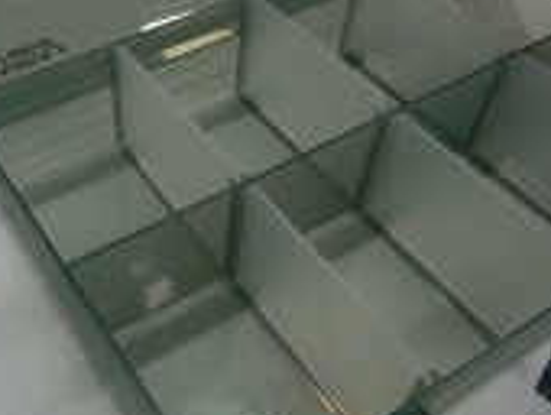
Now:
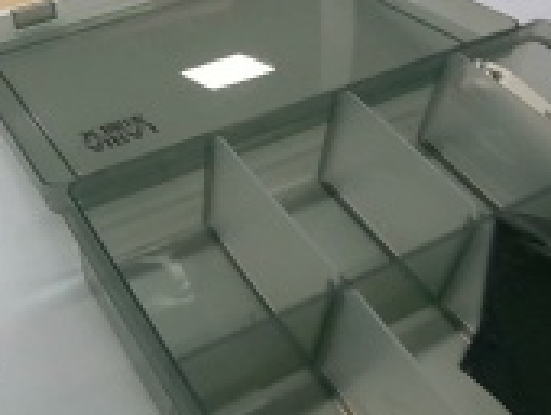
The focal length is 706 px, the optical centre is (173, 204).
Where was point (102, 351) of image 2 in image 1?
[11, 277]
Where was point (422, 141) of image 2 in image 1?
[345, 51]
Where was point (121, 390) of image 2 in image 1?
[31, 313]
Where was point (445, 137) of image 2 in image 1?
[367, 46]
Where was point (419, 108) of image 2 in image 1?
[340, 18]
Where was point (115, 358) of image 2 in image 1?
[24, 282]
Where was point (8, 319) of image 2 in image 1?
out of view
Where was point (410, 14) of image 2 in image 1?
out of view
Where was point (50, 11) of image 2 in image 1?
out of view
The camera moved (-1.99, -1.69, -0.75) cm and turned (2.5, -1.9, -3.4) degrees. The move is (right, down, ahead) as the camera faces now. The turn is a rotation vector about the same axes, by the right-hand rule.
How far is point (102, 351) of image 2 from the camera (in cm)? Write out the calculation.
In image 1: (11, 277)
Lens distortion: small
Corrected for the turn = (11, 277) rotated by (-2.5, 1.9, 3.4) degrees = (30, 299)
Shift in x = 30 - 102 = -72 px
Pixels from centre = 30 - 173 = -143 px
Depth = (focal length * move right - pixels from centre * move ahead) / shift = (706 * (-1.99) - (-143) * (-0.75)) / (-72) = (-1404.94 - 107.25) / (-72) = -1512.19 / (-72) = 21.0 cm
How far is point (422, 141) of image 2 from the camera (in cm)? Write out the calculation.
In image 1: (345, 51)
Lens distortion: small
Corrected for the turn = (345, 51) rotated by (-2.5, 1.9, 3.4) degrees = (376, 93)
Shift in y = 93 - 141 = -48 px
Pixels from centre = 93 - 204 = -111 px
Depth = (focal length * move down - pixels from centre * move ahead) / shift = (706 * (-1.69) - (-111) * (-0.75)) / (-48) = (-1193.14 - 83.25) / (-48) = -1276.39 / (-48) = 26.6 cm
